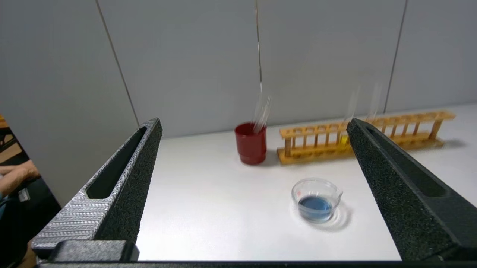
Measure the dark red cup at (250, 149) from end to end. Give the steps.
True size ~ 10.9 cm
Endpoints: (250, 122), (250, 164)
Size in pixels = 164 - 122 = 42 px
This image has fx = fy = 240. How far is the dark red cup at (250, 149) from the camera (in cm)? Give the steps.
Depth = focal length * true size / size in pixels = 240 * 10.9 / 42 = 62.3 cm
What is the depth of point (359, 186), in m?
0.497
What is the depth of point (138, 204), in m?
0.093
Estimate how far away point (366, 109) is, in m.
0.775
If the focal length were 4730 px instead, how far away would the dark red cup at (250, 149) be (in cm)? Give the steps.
Depth = focal length * true size / size in pixels = 4730 * 10.9 / 42 = 1227.5 cm
